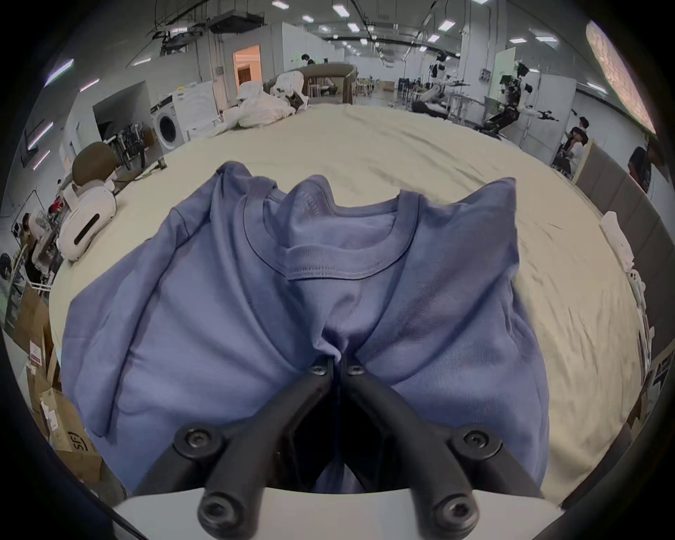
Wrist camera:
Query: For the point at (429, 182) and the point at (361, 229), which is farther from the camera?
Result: the point at (429, 182)
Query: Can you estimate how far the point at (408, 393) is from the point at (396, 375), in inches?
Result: about 0.5 inches
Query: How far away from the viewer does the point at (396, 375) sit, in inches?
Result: about 3.8 inches
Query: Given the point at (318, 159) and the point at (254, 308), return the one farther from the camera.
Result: the point at (318, 159)
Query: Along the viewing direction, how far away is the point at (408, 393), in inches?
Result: about 3.5 inches
